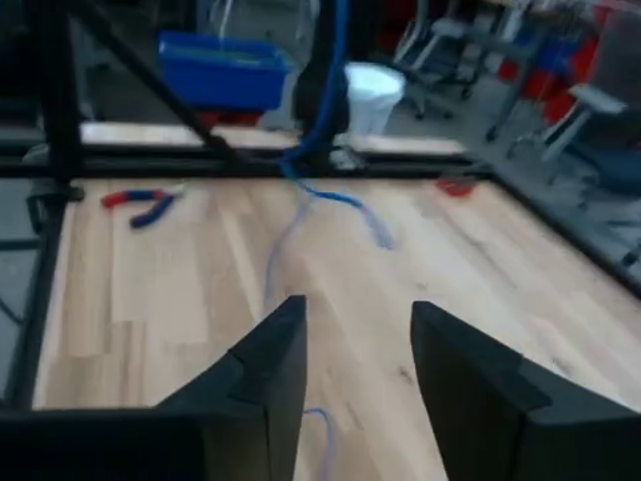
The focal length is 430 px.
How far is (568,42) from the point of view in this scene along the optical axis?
2.981 m

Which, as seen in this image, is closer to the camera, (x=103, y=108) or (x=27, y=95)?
(x=27, y=95)

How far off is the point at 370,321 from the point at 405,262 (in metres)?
0.129

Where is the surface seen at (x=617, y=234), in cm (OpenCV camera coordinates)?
(171.9, -3.4, 247.8)

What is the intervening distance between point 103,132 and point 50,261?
0.310 m

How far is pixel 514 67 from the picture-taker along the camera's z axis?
11.284ft

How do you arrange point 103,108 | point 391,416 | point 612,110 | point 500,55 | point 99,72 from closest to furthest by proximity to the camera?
point 391,416 < point 612,110 < point 103,108 < point 99,72 < point 500,55

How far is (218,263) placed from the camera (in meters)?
0.494

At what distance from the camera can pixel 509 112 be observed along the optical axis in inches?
133.55

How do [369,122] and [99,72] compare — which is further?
[99,72]

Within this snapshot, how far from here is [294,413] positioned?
85 millimetres

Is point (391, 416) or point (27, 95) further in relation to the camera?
point (27, 95)

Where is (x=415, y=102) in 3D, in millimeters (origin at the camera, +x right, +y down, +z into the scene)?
(804, -1162, 3637)

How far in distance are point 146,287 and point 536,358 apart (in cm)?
42.2

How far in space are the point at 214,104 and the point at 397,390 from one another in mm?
1785

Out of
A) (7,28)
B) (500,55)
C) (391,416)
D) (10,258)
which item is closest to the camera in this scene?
(391,416)

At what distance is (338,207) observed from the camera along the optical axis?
0.645m

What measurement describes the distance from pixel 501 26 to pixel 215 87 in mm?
2731

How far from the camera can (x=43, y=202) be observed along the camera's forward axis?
523 millimetres

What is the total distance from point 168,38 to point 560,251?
1.945m

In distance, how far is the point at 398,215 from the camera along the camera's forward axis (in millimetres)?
662

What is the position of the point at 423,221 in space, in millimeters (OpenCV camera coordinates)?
(159, -30, 665)

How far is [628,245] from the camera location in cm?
239.1
